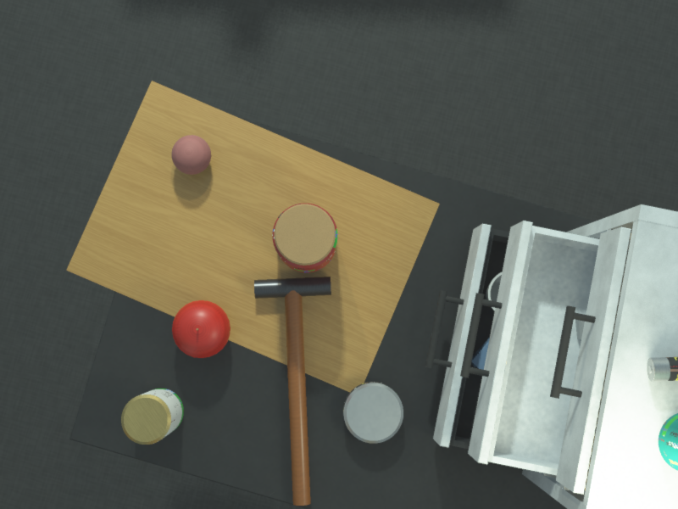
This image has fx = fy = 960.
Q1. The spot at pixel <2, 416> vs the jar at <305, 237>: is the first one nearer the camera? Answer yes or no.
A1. no

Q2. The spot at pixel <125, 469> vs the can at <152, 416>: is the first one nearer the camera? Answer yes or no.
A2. no

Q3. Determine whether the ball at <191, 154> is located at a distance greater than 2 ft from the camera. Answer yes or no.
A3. yes

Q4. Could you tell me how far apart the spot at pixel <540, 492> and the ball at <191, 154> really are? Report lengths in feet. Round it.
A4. about 2 ft

